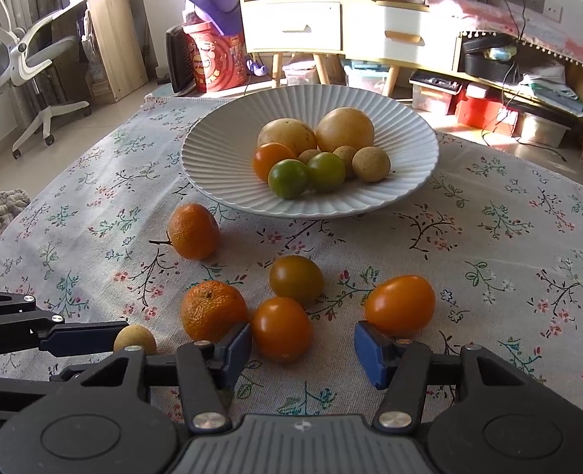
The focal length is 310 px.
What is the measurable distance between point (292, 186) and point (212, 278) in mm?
79

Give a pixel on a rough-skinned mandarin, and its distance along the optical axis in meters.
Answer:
[213,315], 0.153 meters

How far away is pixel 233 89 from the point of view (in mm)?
1272

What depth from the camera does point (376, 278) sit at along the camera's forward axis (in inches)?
7.26

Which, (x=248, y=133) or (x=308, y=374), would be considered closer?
(x=308, y=374)

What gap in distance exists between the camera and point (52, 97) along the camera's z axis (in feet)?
4.71

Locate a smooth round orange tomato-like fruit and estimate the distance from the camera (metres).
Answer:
(281, 328), 0.149 metres

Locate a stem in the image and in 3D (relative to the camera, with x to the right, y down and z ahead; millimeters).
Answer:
[159,242], at (-98, 3, 220)

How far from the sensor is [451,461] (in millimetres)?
37

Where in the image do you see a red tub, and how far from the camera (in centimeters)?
(215, 65), 119.8 centimeters

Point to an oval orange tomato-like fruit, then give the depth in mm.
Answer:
[400, 304], 146 mm

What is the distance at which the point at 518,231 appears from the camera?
8.11 inches

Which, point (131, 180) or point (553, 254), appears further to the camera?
point (131, 180)

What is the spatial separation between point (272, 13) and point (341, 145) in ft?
3.29

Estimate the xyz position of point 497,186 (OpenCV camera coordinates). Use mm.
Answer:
(189, -49, 244)

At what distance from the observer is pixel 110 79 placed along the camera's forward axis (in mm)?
1384

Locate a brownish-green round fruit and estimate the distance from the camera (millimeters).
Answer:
[297,280], 170 millimeters

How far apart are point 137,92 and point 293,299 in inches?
72.98

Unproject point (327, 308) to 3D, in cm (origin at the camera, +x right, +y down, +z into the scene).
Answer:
(2.0, 4.1, 17.5)

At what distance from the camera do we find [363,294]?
0.18 meters

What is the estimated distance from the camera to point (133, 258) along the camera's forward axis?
8.40 inches

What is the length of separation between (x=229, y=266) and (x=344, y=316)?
0.276 ft

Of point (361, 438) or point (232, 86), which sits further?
point (232, 86)
